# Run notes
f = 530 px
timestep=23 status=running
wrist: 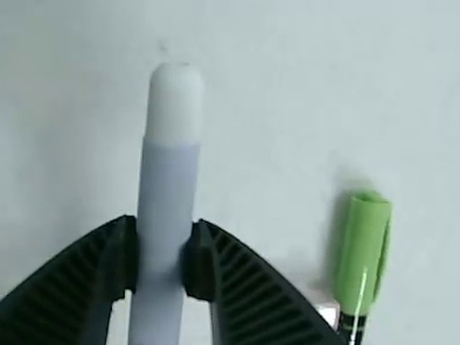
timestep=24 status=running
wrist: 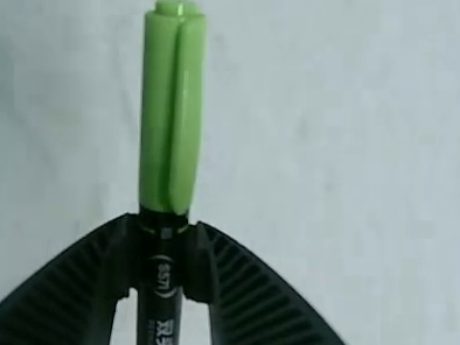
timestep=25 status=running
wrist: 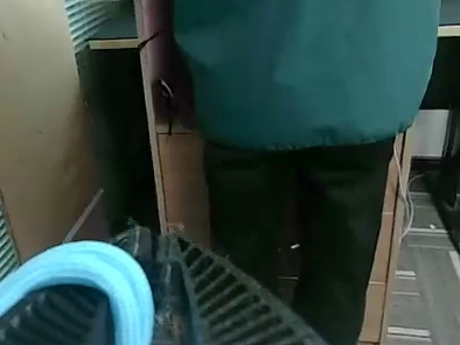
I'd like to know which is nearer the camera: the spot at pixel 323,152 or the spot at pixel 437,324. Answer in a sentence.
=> The spot at pixel 323,152 is nearer the lens.
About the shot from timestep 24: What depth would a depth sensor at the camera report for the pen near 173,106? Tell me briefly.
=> About 11.8 centimeters.
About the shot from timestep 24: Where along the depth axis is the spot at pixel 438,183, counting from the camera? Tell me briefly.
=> Maybe 22.3 centimeters.
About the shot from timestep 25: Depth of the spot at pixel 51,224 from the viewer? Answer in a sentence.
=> It's 126.6 centimeters away.
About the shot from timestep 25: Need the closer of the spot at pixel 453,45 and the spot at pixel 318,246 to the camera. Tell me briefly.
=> The spot at pixel 318,246.
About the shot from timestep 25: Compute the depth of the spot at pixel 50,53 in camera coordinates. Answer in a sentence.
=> Its depth is about 127.1 centimeters.
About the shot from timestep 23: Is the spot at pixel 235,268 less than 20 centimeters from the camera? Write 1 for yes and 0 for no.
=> 1
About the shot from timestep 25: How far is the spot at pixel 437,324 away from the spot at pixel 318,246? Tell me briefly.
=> ~64.9 centimeters
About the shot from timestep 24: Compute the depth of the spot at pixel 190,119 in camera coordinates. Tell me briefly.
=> 11.9 centimeters.
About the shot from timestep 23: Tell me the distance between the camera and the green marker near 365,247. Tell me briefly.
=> 18.7 centimeters.
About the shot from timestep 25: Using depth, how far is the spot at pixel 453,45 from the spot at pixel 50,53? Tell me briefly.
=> ~110.2 centimeters
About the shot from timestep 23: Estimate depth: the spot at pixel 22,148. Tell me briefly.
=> Close to 17.6 centimeters.
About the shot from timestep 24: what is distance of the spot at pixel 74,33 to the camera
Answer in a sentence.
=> The camera is 20.3 centimeters from the spot at pixel 74,33.
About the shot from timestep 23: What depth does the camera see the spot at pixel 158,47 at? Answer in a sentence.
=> The depth is 17.5 centimeters.
